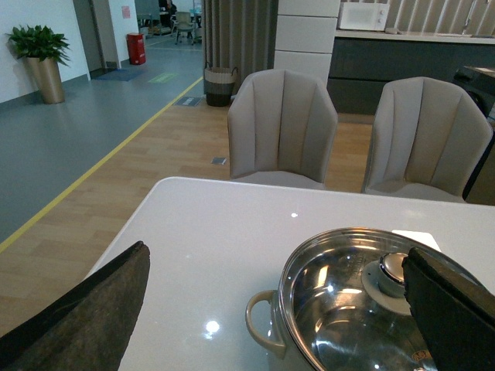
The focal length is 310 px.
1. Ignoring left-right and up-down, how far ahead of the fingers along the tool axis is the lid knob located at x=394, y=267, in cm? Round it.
15 cm.
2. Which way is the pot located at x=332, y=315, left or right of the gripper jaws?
Right.
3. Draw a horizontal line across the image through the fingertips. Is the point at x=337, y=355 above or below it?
Below.
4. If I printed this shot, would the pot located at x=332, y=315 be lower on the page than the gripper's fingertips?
Yes.
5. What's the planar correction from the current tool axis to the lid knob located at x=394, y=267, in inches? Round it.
Right 6 in, down 6 in.
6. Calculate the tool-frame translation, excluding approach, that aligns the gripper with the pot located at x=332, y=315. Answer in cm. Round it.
Right 11 cm, down 30 cm.
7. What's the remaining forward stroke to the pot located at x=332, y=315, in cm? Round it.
21 cm.
